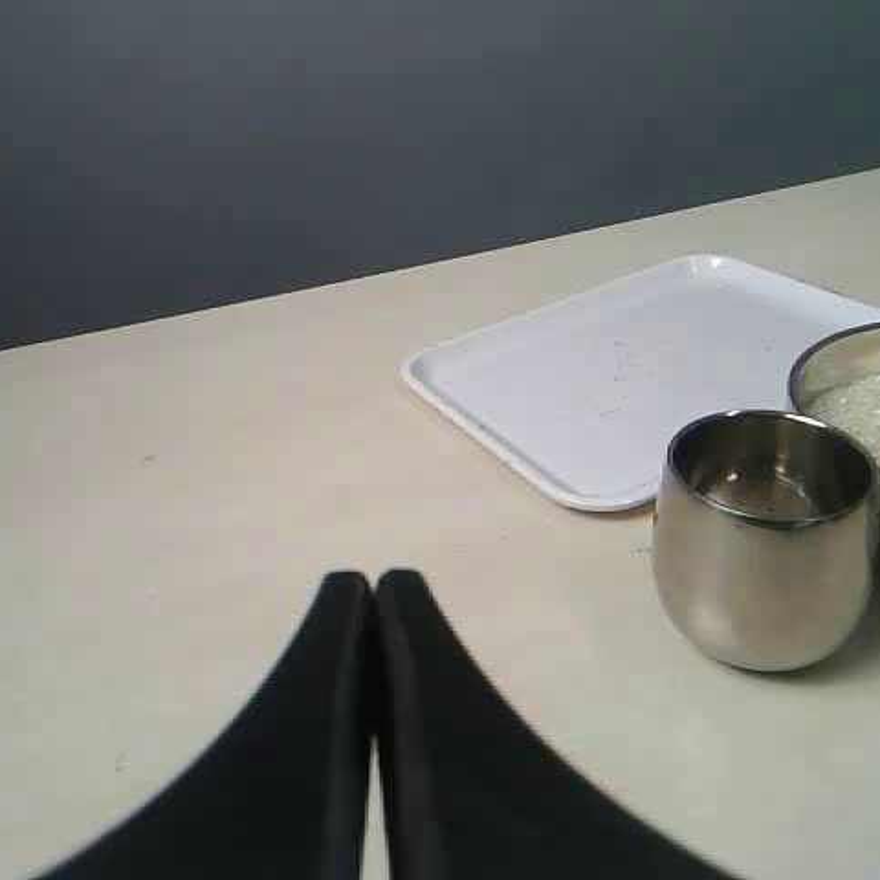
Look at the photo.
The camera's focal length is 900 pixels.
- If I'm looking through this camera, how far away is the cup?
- 12.2 inches.
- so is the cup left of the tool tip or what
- No.
